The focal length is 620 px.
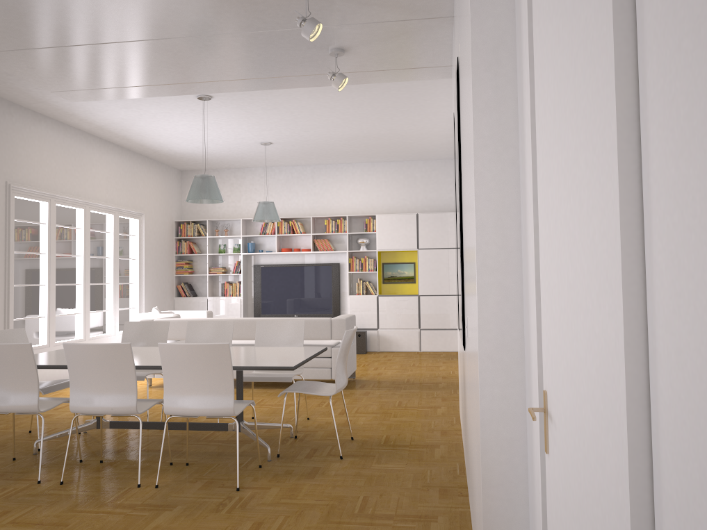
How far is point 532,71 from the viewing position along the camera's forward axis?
5.62ft

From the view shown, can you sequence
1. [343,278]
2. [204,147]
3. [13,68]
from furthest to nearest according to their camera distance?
[343,278], [204,147], [13,68]

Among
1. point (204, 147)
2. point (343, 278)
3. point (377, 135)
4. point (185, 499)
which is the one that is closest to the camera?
point (185, 499)

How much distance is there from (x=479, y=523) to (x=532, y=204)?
140 centimetres

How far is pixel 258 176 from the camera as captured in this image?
1189 centimetres

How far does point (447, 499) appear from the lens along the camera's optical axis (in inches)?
145

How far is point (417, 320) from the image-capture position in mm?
10999

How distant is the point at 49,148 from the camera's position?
8.03 m

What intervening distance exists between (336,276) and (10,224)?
5661mm

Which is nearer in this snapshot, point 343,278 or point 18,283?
point 18,283

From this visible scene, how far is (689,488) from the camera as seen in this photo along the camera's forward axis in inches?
28.5

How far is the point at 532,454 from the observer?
82.1 inches

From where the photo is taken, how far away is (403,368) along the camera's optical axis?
9.02 m

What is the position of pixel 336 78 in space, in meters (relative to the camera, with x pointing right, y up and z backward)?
(-0.14, 1.61, -5.31)

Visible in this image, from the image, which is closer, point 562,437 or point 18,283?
point 562,437

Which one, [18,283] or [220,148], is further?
[220,148]

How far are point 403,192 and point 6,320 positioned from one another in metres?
6.86

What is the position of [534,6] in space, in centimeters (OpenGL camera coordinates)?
(49, 70, -164)

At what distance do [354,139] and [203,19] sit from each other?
16.6 ft

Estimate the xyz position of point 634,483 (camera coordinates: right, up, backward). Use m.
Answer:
(0.39, -0.30, -0.86)

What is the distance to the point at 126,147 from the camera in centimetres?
994

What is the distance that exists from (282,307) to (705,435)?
36.3ft

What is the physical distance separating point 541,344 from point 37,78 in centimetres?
596
